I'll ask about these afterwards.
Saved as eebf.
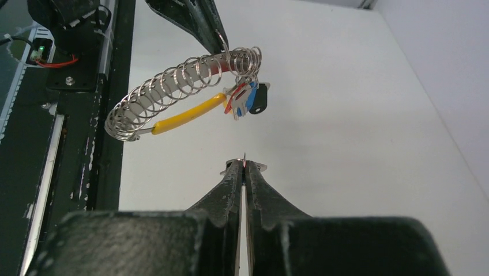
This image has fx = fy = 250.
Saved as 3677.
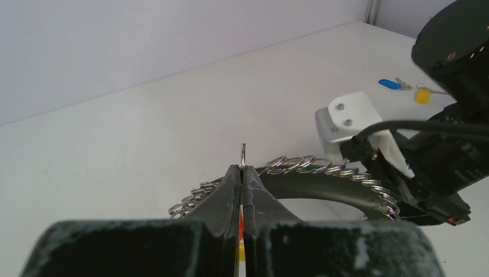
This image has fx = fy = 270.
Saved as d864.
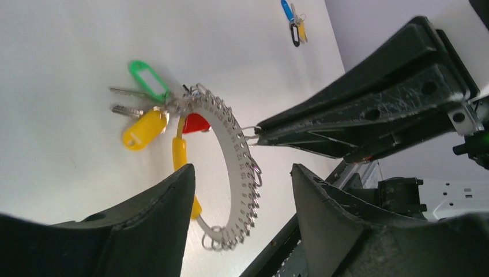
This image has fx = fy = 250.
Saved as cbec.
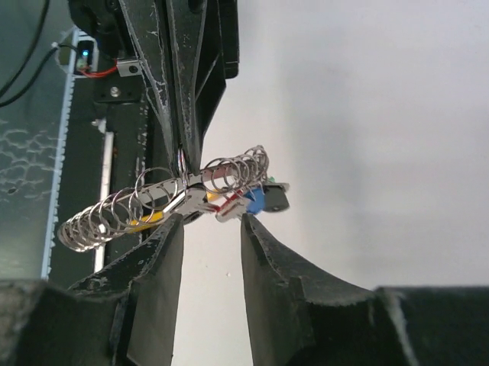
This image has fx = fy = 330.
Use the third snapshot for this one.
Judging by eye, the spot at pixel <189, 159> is 27.4 cm from the camera.
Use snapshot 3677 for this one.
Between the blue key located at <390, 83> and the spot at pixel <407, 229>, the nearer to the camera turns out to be the spot at pixel <407, 229>.
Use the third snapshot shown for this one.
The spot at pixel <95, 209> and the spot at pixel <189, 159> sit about 10.1 cm from each other.
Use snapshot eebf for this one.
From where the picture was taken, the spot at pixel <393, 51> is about 68.6 cm away.
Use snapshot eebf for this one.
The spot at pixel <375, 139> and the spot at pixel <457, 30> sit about 32.9 cm from each other.
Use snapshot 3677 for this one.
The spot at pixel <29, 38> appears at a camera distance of 52.0 cm.
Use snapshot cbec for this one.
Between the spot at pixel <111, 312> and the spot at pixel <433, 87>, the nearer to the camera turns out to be the spot at pixel <111, 312>.
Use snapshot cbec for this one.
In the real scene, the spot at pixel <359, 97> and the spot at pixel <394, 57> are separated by 8.8 cm, point to point.
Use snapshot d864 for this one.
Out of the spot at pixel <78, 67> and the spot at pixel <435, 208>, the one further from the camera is the spot at pixel <435, 208>.
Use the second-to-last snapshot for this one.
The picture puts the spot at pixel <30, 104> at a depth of 18.1 cm.
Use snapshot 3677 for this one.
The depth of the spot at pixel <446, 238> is 31.4 cm.
